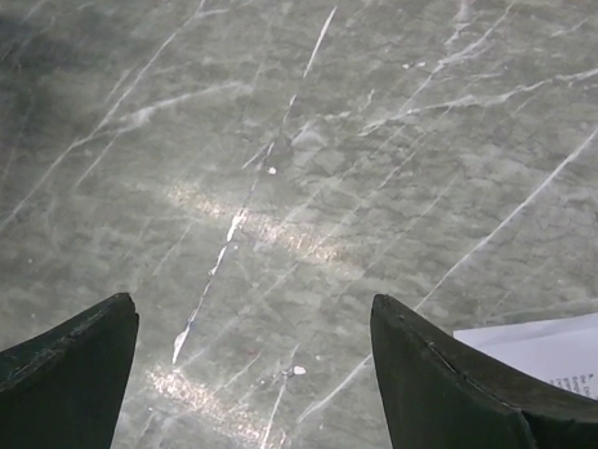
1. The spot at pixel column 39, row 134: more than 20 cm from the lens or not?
Yes
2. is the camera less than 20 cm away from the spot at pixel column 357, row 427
No
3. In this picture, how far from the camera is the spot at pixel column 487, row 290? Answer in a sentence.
The distance from the camera to the spot at pixel column 487, row 290 comes out to 32.3 cm.
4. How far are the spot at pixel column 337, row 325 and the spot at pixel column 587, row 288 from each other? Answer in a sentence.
As the crow flies, the spot at pixel column 337, row 325 to the spot at pixel column 587, row 288 is 15.3 cm.
